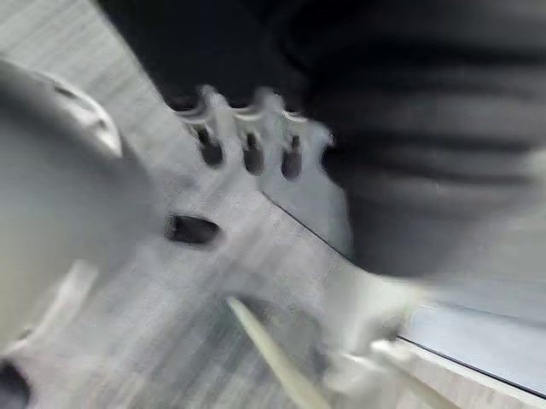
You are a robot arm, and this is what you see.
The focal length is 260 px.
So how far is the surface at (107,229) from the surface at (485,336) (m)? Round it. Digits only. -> 0.67
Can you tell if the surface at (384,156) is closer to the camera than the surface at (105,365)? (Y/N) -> Y
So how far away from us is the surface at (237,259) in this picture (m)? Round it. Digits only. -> 0.62
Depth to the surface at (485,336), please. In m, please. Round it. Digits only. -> 0.51
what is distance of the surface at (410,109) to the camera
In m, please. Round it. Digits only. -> 0.05
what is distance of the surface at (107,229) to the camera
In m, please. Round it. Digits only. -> 0.15
